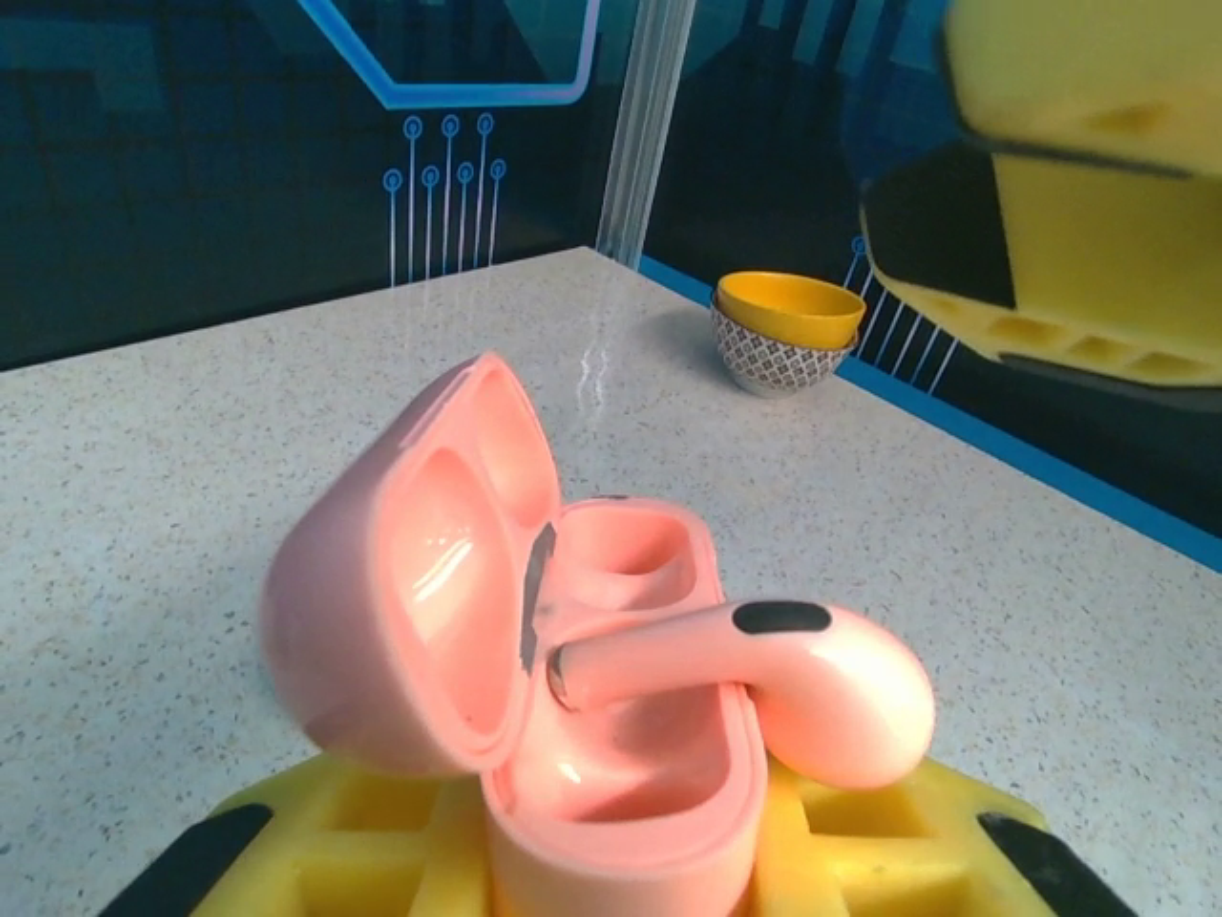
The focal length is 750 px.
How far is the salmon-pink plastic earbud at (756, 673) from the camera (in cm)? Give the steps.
Real size ≈ 2.8 cm
Edge pixels: (612, 633), (935, 724)
Size in the image = √((935 − 612)² + (724 − 633)²) = 336 px
Depth = focal length × real size ÷ size in the image = 750 × 2.8 ÷ 336 = 6.2 cm
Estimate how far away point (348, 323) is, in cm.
56.3
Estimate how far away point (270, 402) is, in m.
0.467
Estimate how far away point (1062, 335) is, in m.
0.114
